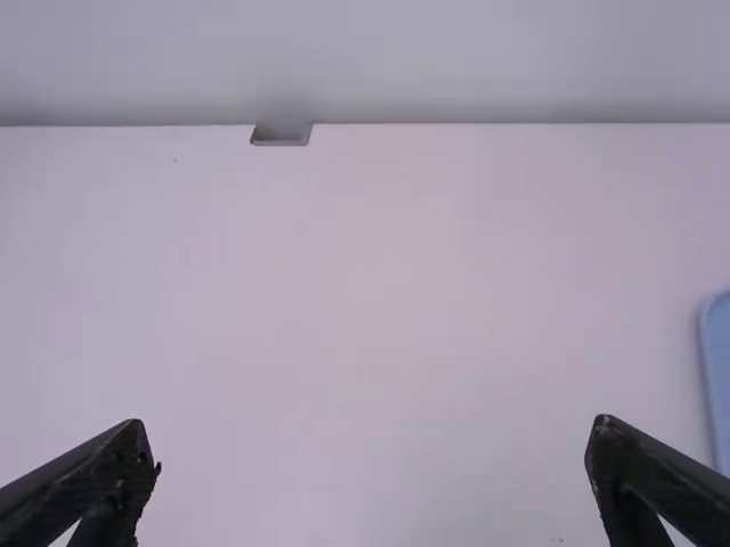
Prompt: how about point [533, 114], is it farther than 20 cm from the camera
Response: Yes.

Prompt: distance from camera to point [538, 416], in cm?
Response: I'd estimate 30.1 cm.

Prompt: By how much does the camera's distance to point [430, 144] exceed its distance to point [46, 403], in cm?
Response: by 7.8 cm

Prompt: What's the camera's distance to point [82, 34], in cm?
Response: Its depth is about 44.5 cm.

